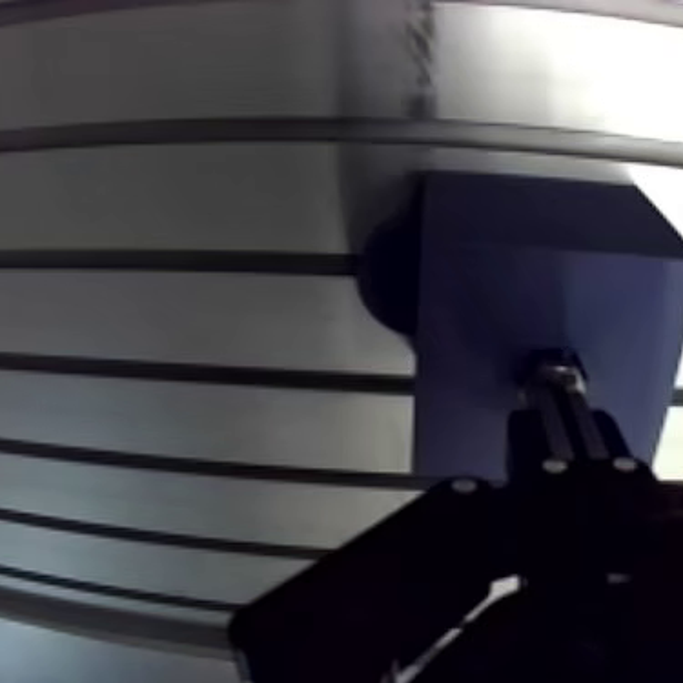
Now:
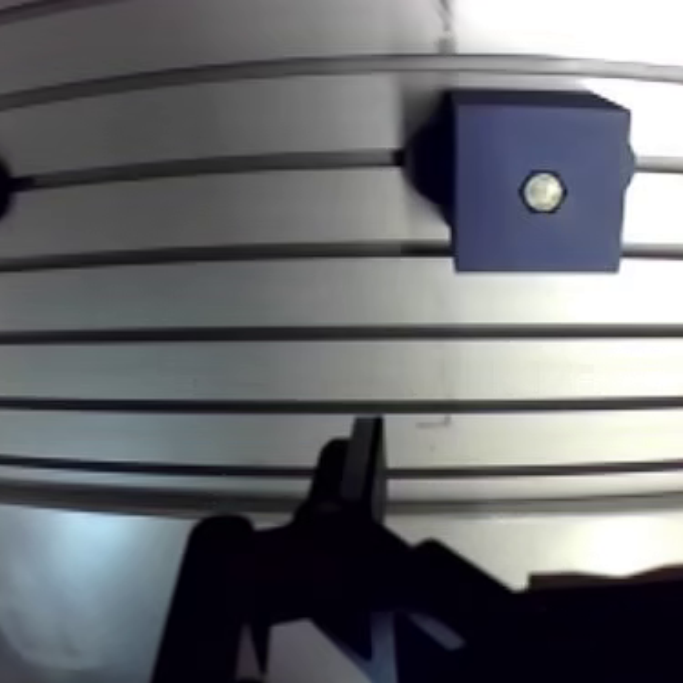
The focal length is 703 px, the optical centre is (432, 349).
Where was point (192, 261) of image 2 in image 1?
[89, 373]
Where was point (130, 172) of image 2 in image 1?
[10, 256]
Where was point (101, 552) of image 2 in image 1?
[17, 654]
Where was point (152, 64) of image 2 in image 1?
[25, 120]
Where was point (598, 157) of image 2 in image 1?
[638, 323]
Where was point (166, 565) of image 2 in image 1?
[90, 677]
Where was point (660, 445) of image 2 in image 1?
hidden
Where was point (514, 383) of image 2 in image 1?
hidden
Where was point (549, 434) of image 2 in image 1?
hidden
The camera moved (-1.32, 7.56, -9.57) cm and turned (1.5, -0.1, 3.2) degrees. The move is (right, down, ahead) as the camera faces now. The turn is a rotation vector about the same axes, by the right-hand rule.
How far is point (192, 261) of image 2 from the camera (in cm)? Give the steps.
In image 1: (89, 373)
Lens distortion: too large to triangulate
Estimated depth: about 37.5 cm
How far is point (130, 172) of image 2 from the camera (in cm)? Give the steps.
In image 1: (10, 256)
Lens distortion: too large to triangulate
Estimated depth: about 35.5 cm
